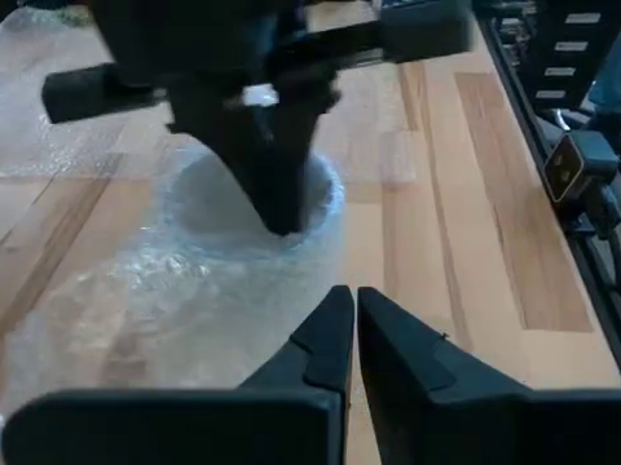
### Which is farther out, pixel (392, 331) or pixel (476, 243)? Tell me briefly.
Pixel (476, 243).

### Measure pixel (472, 127) to pixel (128, 167), straight line. (in centimetres) Tell me briefly.
It comes to 34.0 cm.

### Is pixel (337, 324) farther from the camera than pixel (128, 167), or is it the other way around? Tell me briefly.
Pixel (128, 167), I'd say.

### In terms of depth, which comes first from the camera: pixel (472, 127) or pixel (529, 196)? Tell me briefly.
Pixel (529, 196) is in front.

### how far away is pixel (97, 222) from the camera in this shot
(in centimetres) Tell me briefly.
The camera is 35.4 cm from pixel (97, 222).

